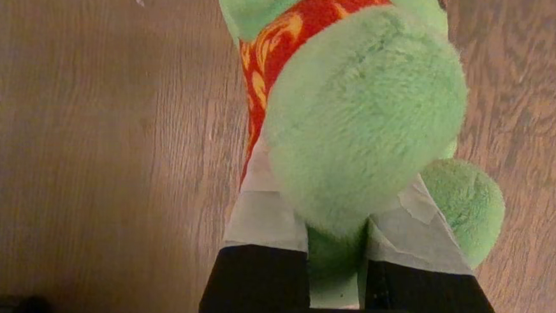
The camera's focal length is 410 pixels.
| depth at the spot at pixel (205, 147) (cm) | 55.9 |
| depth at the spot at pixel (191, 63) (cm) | 53.9 |
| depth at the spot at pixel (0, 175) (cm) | 56.5 |
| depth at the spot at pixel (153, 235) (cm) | 58.0 |
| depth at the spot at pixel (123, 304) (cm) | 59.8 |
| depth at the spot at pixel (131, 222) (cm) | 57.7 |
